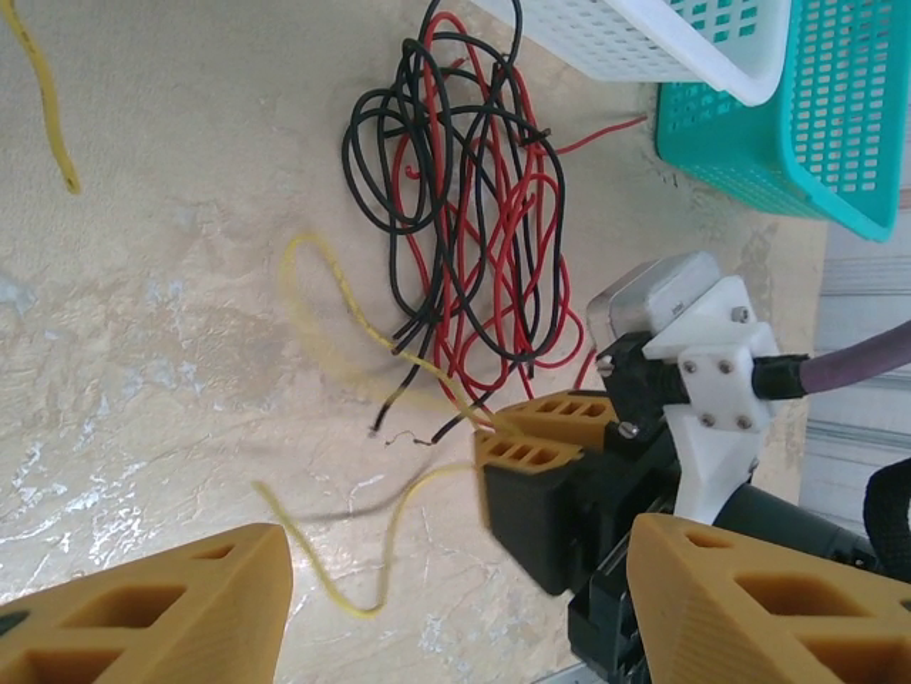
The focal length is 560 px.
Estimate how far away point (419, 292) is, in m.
0.29
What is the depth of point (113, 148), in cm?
20.1
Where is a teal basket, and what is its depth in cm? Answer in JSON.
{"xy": [814, 153], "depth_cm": 51.9}
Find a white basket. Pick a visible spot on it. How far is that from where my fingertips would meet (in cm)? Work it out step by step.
Where the fingertips would meet: at (454, 541), depth ~ 9.4 cm
White basket: at (631, 46), depth ~ 28.2 cm
Ahead = object depth - fingertip depth = 28.2 - 9.4 = 18.8 cm
Right of the fingertips ~ 9.2 cm
Down from the fingertips ~ -18.4 cm
Straight-line distance = sqrt(ahead**2 + right**2 + down**2) = sqrt(18.8**2 + 9.2**2 + (-18.4)**2) = 27.9 cm
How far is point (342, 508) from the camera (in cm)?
27.0
